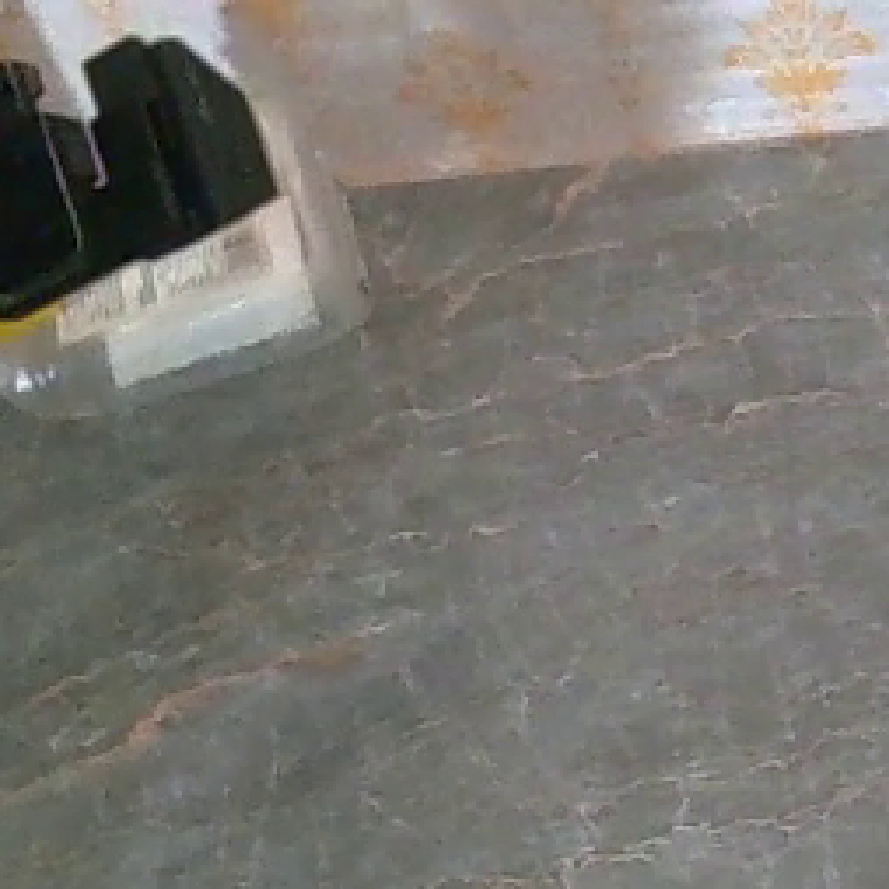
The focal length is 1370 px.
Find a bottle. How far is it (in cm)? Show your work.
Location: (267, 288)
Opposite edges: (35, 412), (338, 187)
Size in the image = √((338 − 35)² + (412 − 187)²) = 377 px
Actual size ≈ 15.7 cm
Distance from the camera = focal length × actual size ÷ size in the image = 1370 × 15.7 ÷ 377 = 57.1 cm
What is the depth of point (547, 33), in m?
0.547
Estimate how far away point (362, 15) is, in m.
0.555
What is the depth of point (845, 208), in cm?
52.3
